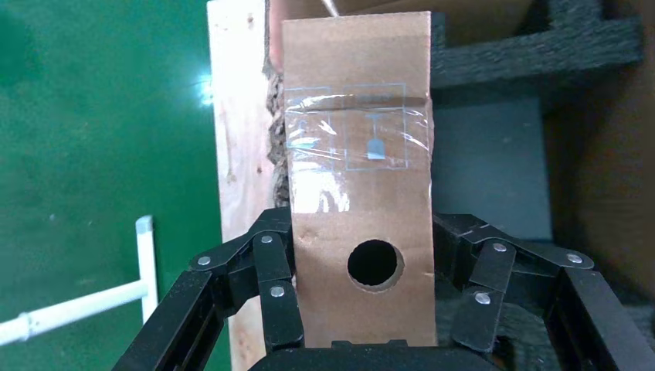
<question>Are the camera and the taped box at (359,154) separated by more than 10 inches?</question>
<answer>No.</answer>
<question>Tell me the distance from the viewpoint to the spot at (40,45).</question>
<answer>23.2 inches.</answer>
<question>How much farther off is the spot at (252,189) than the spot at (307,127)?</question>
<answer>12.7 inches.</answer>
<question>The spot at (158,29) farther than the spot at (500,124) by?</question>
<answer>6.4 inches.</answer>
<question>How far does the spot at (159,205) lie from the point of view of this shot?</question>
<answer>21.7 inches.</answer>
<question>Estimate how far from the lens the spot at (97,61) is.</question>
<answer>22.2 inches.</answer>
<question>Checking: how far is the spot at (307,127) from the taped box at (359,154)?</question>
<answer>0.8 inches.</answer>
